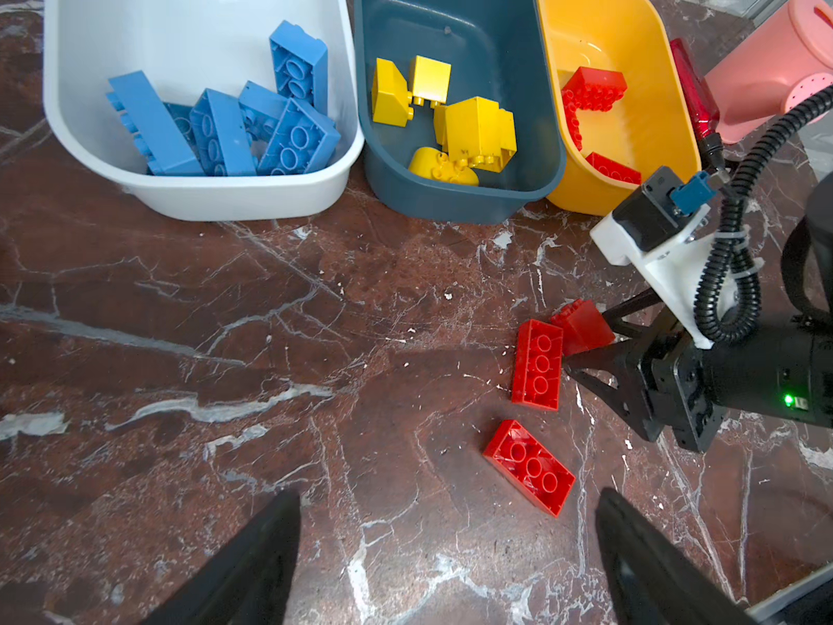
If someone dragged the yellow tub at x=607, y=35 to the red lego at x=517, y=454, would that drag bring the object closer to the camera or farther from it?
closer
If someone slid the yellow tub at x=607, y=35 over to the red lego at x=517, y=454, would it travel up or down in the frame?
down
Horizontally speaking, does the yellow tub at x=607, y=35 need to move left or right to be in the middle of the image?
left
